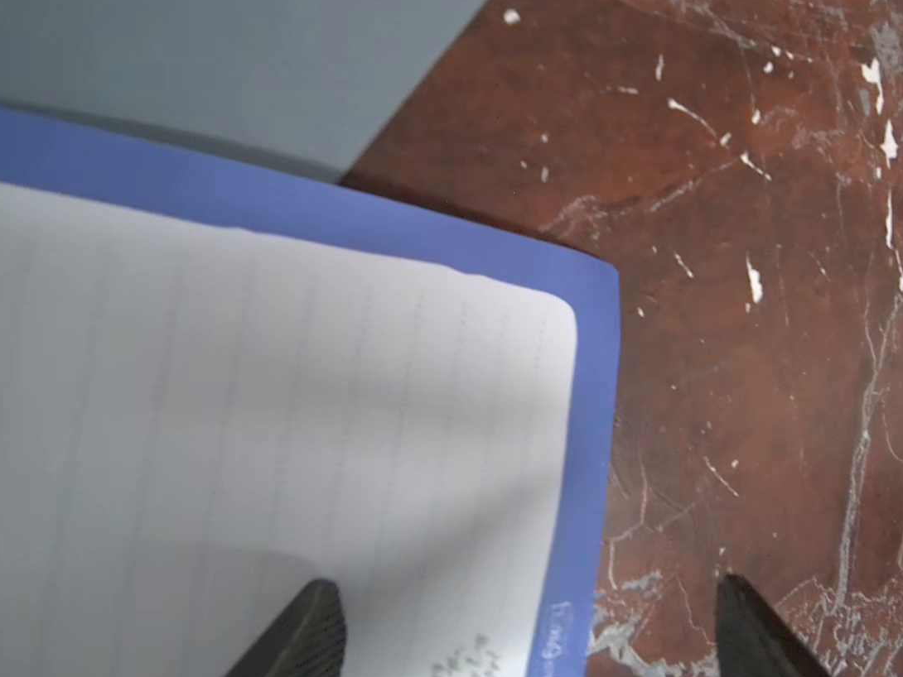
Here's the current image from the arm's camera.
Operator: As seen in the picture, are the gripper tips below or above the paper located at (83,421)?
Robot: below
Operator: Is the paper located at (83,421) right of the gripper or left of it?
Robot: left
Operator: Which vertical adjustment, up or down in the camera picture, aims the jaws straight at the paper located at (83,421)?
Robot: up
